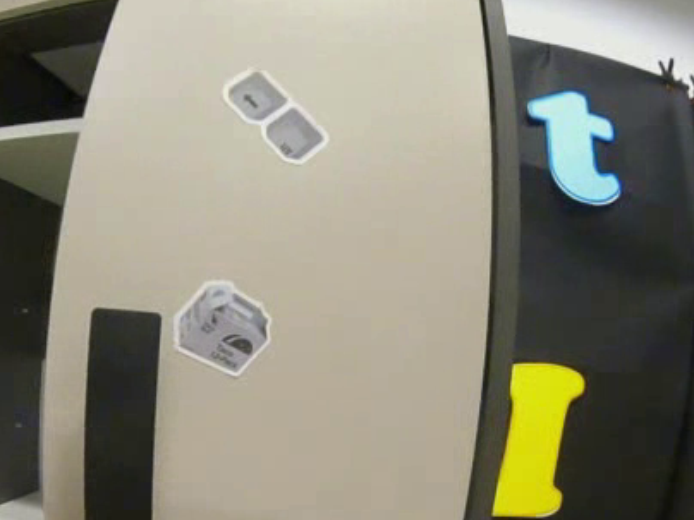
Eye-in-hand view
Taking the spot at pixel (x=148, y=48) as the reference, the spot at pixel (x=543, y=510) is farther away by 519 mm.
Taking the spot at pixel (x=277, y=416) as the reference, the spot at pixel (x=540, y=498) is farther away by 556 mm.
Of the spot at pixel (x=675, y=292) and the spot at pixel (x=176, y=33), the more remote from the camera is the spot at pixel (x=675, y=292).
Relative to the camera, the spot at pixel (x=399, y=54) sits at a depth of 361 mm.
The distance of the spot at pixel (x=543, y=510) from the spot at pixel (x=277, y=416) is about 794 mm.
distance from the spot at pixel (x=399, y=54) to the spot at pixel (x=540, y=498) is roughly 868 mm
